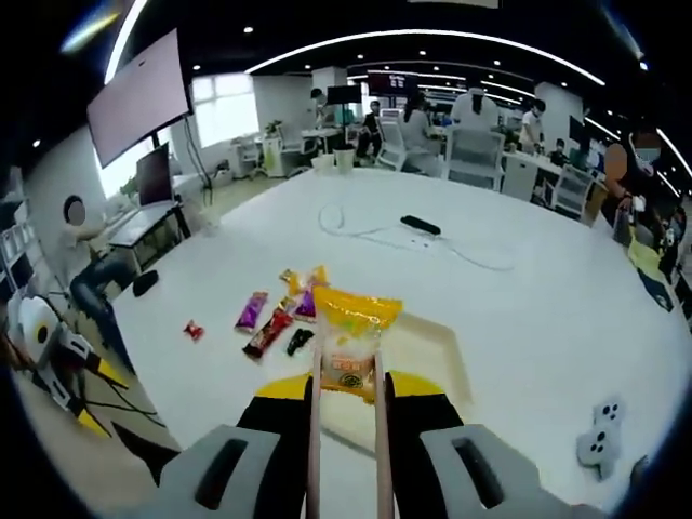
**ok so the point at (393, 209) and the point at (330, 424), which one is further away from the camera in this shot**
the point at (393, 209)

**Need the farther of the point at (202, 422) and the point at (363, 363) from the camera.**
the point at (202, 422)

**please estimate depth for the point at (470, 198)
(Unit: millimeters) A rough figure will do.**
about 748 millimeters

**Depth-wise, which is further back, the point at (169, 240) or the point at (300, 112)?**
the point at (300, 112)

